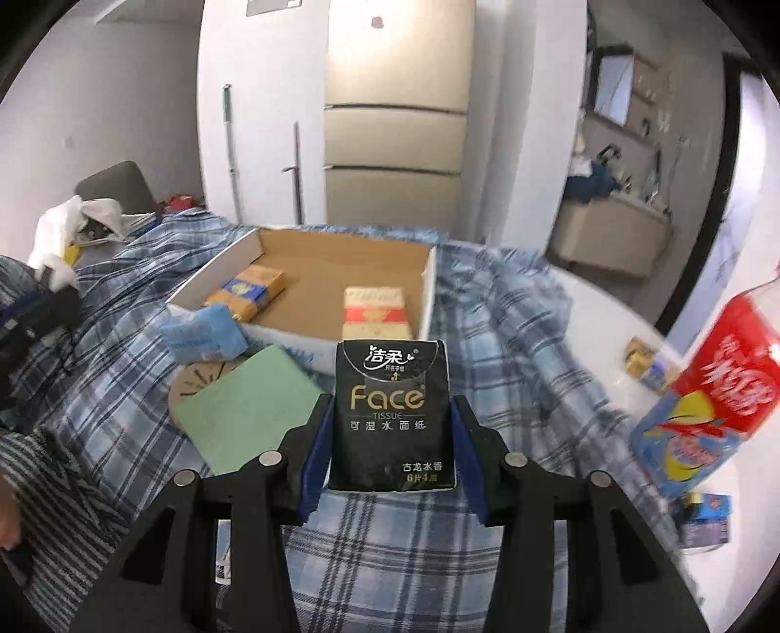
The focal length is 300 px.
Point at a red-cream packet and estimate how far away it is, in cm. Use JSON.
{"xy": [374, 306], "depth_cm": 27.4}
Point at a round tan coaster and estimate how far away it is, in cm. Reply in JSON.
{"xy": [194, 384], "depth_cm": 19.6}
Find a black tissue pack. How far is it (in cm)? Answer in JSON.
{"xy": [391, 414], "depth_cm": 10.8}
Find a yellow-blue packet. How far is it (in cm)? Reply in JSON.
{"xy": [248, 289], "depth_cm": 28.7}
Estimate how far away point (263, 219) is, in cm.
164.5
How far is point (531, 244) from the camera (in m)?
1.252
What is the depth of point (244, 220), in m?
1.644
